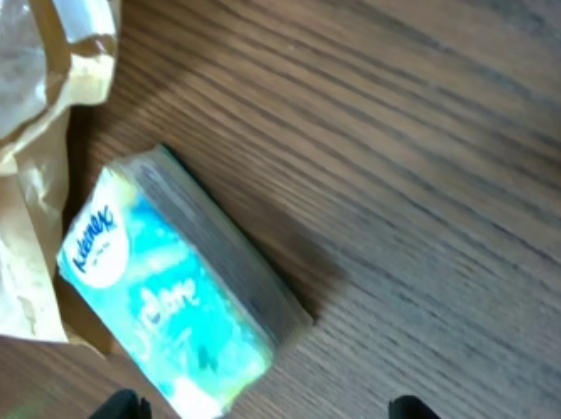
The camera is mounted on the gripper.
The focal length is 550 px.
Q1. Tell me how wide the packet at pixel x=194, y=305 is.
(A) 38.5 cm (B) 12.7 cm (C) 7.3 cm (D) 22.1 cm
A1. (C)

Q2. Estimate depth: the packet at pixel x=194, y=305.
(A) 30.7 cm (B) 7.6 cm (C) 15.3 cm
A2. (C)

